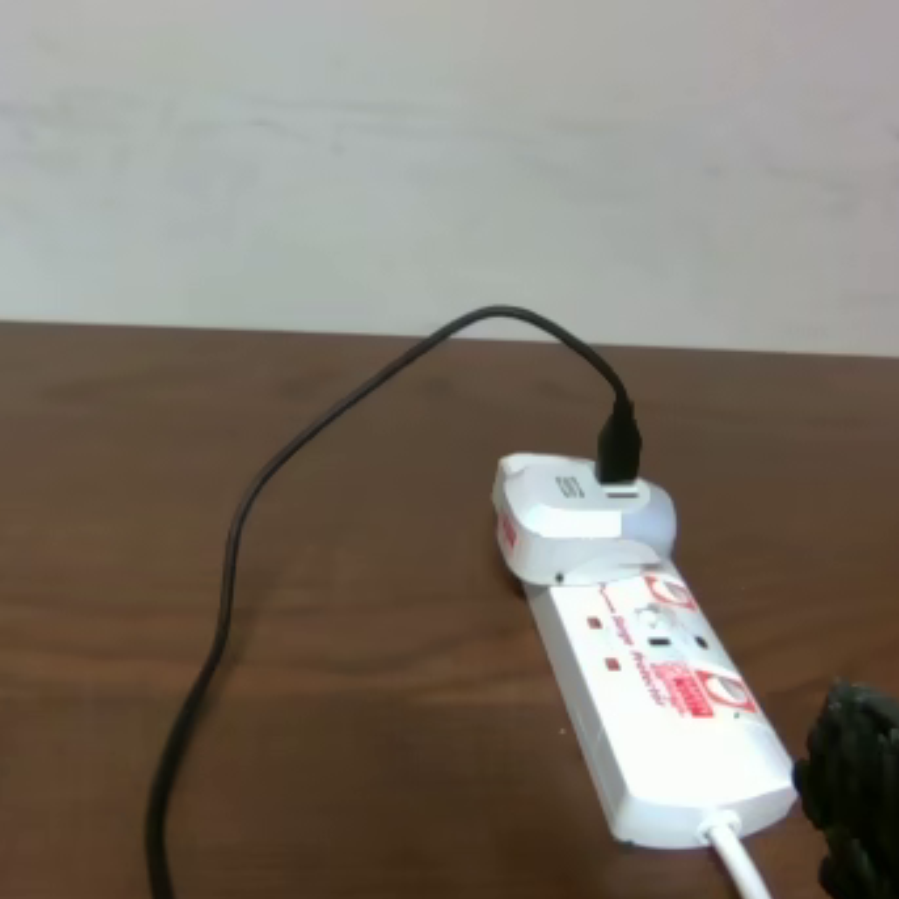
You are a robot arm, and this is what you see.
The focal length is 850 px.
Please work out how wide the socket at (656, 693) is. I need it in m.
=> 0.063 metres
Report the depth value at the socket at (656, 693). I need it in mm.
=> 294 millimetres
